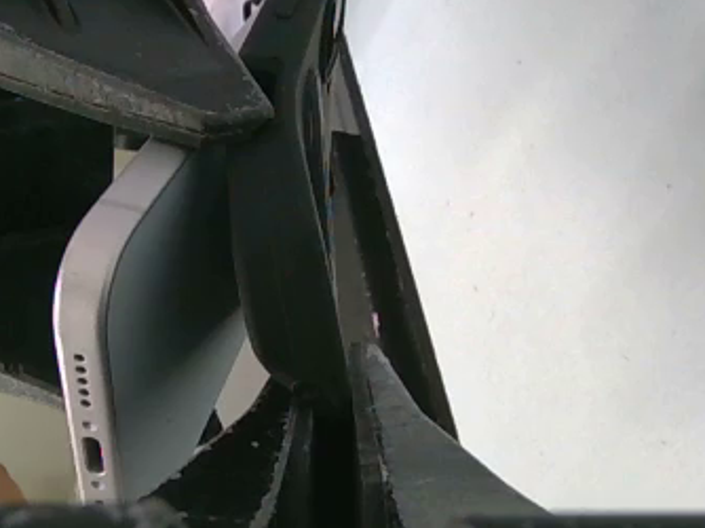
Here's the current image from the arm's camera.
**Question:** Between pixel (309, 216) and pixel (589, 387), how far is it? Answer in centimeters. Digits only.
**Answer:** 19.9

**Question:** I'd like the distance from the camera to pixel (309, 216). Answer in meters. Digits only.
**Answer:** 0.130

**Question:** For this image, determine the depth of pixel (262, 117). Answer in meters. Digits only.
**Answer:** 0.131

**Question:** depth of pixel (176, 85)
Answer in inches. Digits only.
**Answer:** 5.1

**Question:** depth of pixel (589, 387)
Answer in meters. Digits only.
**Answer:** 0.298

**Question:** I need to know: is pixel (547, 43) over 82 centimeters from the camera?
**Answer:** no

